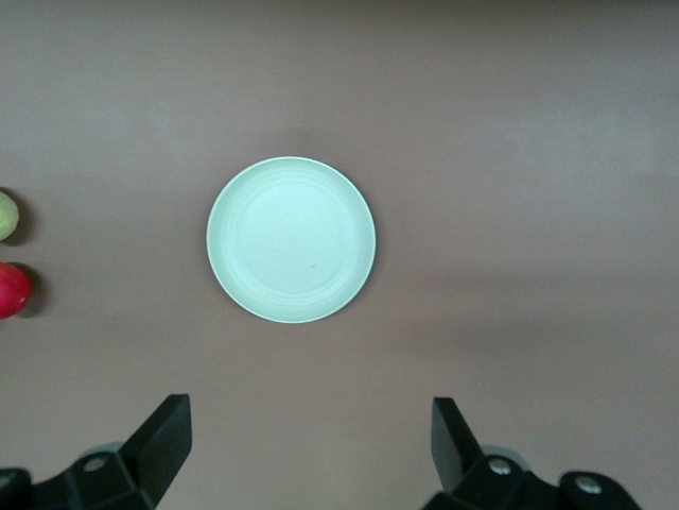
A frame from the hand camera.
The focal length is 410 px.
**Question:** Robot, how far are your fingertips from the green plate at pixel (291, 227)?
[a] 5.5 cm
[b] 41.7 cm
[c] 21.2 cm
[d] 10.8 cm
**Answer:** b

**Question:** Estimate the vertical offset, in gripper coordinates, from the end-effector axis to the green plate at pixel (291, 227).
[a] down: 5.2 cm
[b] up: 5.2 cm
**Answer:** b

